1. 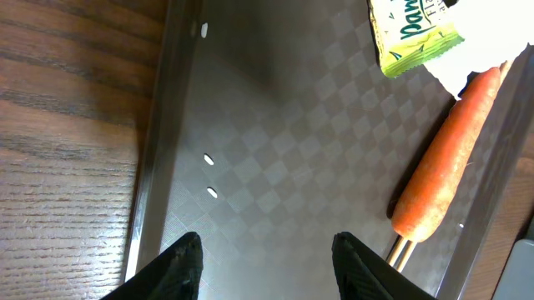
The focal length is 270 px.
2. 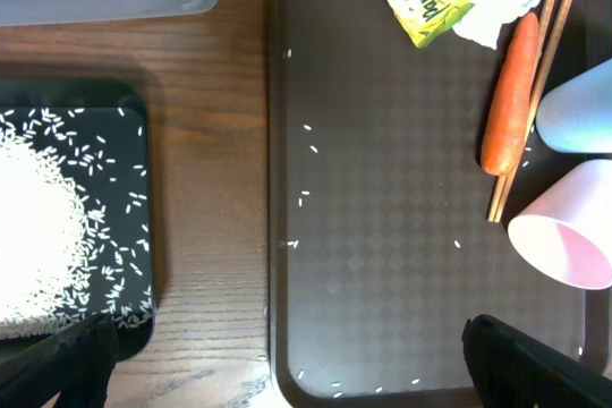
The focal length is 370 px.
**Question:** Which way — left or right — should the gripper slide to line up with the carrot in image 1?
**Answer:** right

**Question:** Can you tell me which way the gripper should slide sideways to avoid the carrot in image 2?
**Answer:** left

